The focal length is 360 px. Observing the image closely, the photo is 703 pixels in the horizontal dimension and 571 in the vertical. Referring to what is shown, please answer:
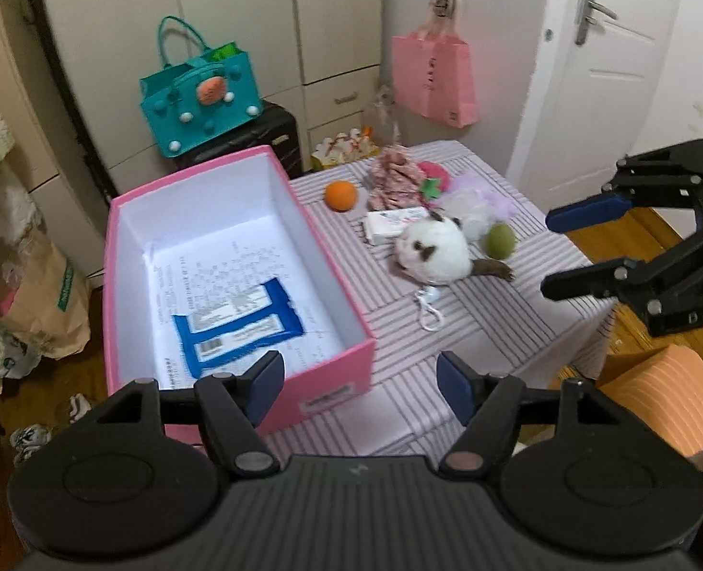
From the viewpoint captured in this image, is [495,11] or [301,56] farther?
[301,56]

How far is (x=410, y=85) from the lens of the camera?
1.030 metres

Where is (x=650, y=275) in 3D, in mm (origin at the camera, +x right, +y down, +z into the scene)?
(132, -3, 117)

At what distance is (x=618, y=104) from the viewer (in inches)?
37.42

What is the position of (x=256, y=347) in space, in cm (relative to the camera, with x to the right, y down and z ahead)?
(-9.5, 6.3, 34.8)

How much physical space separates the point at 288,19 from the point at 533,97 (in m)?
0.766

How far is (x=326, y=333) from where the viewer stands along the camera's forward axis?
36.5 cm

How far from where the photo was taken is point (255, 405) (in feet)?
0.351

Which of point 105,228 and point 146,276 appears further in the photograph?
point 105,228

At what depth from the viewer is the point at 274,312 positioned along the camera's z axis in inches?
14.33

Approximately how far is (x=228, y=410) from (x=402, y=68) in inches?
47.46

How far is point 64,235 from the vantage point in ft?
3.174

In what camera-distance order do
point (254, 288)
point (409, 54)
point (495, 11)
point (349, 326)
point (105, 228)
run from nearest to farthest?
point (349, 326)
point (254, 288)
point (495, 11)
point (409, 54)
point (105, 228)

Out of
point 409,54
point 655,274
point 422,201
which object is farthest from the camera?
point 409,54

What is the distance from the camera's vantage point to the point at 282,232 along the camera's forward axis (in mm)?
453

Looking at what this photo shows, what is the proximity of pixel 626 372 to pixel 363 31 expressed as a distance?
53.28 inches

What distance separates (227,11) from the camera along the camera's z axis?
0.750 m

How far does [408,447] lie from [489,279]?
220 millimetres

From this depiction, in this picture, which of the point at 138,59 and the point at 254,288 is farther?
the point at 138,59

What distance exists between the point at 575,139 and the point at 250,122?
3.516ft

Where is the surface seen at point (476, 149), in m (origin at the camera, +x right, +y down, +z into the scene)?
(0.399, -0.434, 1.039)

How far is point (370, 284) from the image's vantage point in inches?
16.06

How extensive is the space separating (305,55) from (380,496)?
125.3 centimetres
